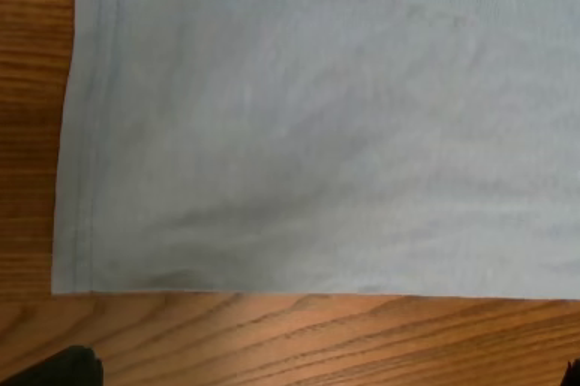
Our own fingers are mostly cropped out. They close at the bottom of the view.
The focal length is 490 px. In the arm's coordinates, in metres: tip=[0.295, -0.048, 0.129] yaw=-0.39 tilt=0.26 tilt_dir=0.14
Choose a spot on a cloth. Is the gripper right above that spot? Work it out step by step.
Cloth: at (444, 112)
Where the gripper would land: (265, 180)
Error right in the picture ≈ 0.086 m
Error up in the picture ≈ 0.029 m
Picture right, in the arm's axes = (cos(yaw), sin(yaw)) = (cos(-0.39), sin(-0.39)) = (0.925, -0.380)
Picture up, in the arm's axes = (-sin(yaw), cos(yaw)) = (0.380, 0.925)
Move = error right × picture right + error up × picture up = 0.086 × (0.925, -0.380) + 0.029 × (0.380, 0.925) = (0.091, -0.006) m
New position = tip + move = (0.295, -0.048) + (0.091, -0.006) = (0.386, -0.054) m
Length of the move = √(0.091² + (-0.006)²) = 0.091 m
Lined up (within 0.02 m)? 0.091 ≥ 0.02, so no
